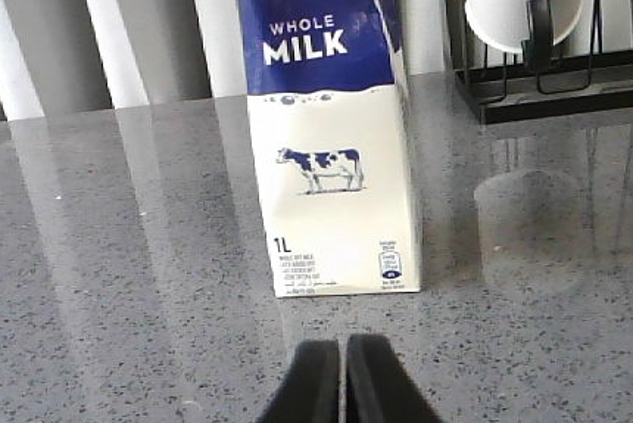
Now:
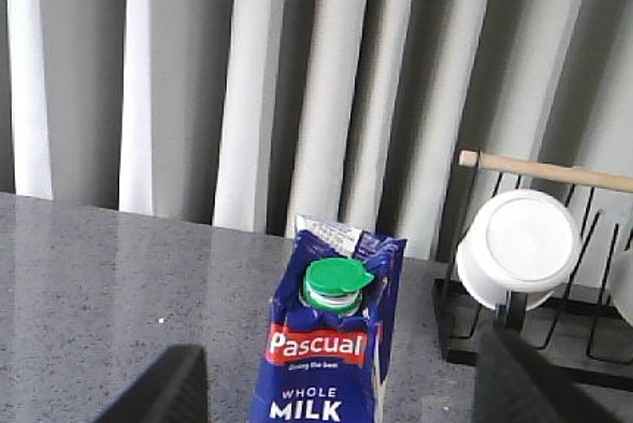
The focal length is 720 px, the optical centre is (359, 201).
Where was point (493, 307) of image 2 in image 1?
[518, 49]
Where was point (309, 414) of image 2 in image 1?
[311, 53]
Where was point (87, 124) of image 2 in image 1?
[56, 26]
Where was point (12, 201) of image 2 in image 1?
[4, 126]
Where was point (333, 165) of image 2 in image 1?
out of view
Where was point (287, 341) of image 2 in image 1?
out of view
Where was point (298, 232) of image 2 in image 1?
out of view
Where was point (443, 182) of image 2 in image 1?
out of view
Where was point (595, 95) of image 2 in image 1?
out of view
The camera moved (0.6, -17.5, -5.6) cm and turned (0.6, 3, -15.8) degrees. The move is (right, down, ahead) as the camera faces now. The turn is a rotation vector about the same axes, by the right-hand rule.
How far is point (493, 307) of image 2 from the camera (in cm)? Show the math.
In image 1: (518, 49)
Lens distortion: small
With the camera's turn undone = (518, 49) rotated by (-0.6, -3, 15.8) degrees = (513, 102)
Disparity in y = 102 - 307 = -205 px
Pixels from centre = 102 - 201 = -99 px
Depth = (focal length · move down - pixels from centre · move ahead) / disparity = (720 · (-17.5) - (-99) · (-5.6)) / (-205) = (-12600 - 554.4) / (-205) = -13154.4 / (-205) = 64.2 cm
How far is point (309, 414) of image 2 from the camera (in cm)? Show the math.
In image 1: (311, 53)
Lens distortion: small
With the camera's turn undone = (311, 53) rotated by (-0.6, -3, 15.8) degrees = (315, 48)
Disparity in y = 48 - 414 = -366 px
Pixels from centre = 48 - 201 = -153 px
Depth = (focal length · move down - pixels from centre · move ahead) / disparity = (720 · (-17.5) - (-153) · (-5.6)) / (-366) = (-12600 - 856.8) / (-366) = -13456.8 / (-366) = 36.8 cm
